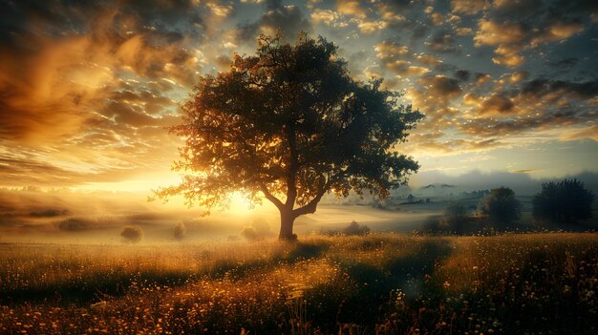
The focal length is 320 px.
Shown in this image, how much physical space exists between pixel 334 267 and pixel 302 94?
11998 mm

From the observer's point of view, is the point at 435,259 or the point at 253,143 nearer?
the point at 435,259

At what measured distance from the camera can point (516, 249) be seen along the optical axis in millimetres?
11562

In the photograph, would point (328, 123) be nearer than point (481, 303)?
No

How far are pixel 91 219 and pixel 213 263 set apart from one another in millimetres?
66741

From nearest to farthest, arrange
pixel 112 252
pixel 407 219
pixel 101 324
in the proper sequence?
pixel 101 324 → pixel 112 252 → pixel 407 219

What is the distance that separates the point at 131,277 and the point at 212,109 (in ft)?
36.3

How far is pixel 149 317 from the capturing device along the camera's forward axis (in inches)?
283

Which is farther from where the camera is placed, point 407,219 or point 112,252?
point 407,219

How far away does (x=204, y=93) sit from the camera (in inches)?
767

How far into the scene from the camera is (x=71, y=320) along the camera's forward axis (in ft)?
22.6

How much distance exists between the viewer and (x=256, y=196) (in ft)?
79.3

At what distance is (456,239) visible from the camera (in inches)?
832

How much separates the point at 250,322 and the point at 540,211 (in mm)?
56658

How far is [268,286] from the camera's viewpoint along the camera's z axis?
28.4 feet

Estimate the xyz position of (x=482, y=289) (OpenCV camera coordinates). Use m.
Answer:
(4.54, 3.02, 7.83)

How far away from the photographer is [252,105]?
62.7ft

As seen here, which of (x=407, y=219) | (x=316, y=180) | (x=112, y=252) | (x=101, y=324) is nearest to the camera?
(x=101, y=324)

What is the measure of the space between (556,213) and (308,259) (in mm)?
50476

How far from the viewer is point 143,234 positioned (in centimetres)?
5966

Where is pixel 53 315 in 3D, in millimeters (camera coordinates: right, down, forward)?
(-5536, 3332, 7137)

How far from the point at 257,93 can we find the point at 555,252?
52.6 feet

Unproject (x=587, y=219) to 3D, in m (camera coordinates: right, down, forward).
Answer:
(43.82, 7.97, 48.09)
